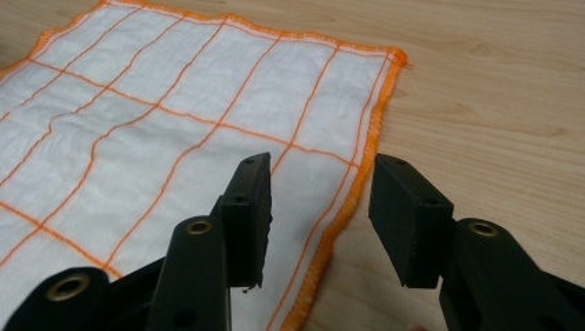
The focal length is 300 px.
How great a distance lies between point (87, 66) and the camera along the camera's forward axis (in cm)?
21.7

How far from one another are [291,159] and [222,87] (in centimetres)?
7.6

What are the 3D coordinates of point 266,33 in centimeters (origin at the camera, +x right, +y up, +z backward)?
(-1.9, 9.9, -22.6)

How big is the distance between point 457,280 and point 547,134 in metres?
0.14

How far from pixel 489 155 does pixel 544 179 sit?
0.03 meters

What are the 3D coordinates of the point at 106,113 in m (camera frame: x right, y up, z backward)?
(-0.117, 0.032, -0.188)

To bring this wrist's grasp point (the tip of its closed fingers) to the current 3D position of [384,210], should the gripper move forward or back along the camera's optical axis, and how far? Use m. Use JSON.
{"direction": "back", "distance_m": 0.021}

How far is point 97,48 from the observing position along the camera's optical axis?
22.8 centimetres

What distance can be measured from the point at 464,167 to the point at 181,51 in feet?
0.66

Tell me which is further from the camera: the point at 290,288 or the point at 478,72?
the point at 478,72

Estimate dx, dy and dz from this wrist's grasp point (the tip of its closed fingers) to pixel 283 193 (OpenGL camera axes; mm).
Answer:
(-13, -7, -33)

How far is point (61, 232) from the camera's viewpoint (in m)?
0.14

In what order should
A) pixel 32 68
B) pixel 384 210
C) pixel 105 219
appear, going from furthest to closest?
pixel 32 68, pixel 105 219, pixel 384 210

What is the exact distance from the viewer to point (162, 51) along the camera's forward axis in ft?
0.73

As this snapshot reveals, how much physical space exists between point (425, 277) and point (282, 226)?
0.07 meters

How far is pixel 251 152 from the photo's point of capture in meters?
0.16

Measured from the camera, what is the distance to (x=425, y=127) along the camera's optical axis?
0.17 metres

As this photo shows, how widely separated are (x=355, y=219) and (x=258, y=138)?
0.224ft

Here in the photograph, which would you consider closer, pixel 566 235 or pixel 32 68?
pixel 566 235

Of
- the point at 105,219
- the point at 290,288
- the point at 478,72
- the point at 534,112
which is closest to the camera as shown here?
the point at 290,288

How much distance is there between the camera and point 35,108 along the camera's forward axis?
197mm

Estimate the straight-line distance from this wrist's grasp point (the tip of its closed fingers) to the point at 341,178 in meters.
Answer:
0.04

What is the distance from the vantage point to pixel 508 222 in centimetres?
13.4

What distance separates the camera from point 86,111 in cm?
19.2

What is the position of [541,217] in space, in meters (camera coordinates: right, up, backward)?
(0.113, -0.024, -0.134)

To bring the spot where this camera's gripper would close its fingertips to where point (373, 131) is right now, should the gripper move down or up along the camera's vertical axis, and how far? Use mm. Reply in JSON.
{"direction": "up", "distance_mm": 25}

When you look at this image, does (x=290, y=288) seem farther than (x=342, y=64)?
No
